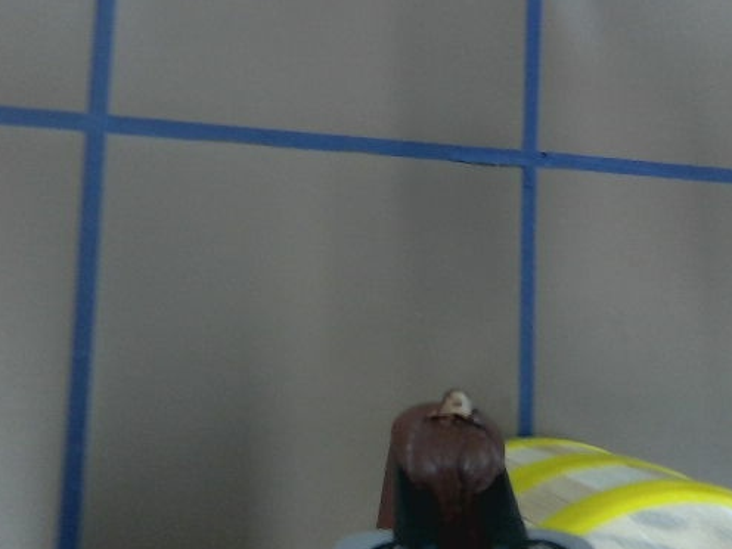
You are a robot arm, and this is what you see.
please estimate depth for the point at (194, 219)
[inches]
Approx. 14.3 inches.
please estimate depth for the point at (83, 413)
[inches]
Approx. 13.6 inches.
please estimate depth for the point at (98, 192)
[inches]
Approx. 13.9 inches.
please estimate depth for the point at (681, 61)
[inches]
Approx. 17.5 inches.
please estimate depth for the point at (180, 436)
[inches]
Approx. 14.0 inches.
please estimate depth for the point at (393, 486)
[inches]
Approx. 6.2 inches.
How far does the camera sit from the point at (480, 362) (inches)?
Approx. 15.6 inches.
